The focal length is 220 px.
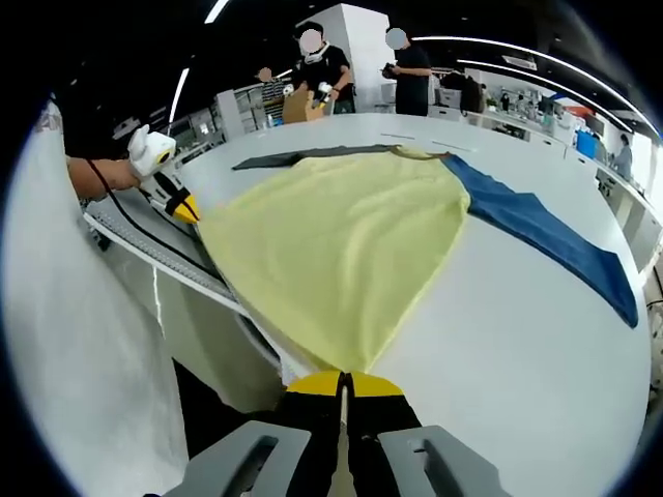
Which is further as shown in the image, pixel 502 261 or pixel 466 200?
pixel 466 200

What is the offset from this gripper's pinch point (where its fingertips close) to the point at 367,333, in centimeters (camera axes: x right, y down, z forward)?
(0.7, -1.2, 1.0)

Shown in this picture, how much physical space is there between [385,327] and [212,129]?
645.9 cm

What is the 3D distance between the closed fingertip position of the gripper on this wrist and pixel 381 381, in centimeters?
4.0

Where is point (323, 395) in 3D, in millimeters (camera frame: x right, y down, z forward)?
(-6, 52, 78)

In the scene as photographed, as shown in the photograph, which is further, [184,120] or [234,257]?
[184,120]

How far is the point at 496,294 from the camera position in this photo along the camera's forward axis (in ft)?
0.479

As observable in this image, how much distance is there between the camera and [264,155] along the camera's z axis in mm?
596

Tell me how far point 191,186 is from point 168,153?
40.9 centimetres

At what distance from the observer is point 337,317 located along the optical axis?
0.497 feet

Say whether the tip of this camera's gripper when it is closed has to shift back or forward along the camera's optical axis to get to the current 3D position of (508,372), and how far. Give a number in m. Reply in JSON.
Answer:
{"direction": "back", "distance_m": 0.027}

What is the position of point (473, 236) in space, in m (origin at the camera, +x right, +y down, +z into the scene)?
(0.141, -0.031, 0.198)

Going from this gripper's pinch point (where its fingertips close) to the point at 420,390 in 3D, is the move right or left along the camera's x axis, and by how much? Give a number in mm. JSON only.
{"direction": "right", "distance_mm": 36}

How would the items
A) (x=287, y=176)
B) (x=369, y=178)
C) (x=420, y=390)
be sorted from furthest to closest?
(x=287, y=176) → (x=369, y=178) → (x=420, y=390)

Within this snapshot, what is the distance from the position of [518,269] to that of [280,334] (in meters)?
0.220

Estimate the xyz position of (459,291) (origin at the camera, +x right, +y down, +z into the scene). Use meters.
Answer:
(0.096, 0.020, 0.157)

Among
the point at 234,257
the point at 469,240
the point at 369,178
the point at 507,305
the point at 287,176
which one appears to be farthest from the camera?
the point at 287,176

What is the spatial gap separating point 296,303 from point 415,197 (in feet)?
0.645

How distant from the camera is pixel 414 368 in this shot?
12.0cm

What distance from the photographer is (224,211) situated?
323mm

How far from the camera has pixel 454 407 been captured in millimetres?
97

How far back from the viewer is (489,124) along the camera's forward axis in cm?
281.4

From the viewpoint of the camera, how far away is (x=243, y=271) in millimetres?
212

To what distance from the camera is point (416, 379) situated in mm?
114

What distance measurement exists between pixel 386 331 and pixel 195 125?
6.497 m

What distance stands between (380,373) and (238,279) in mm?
162
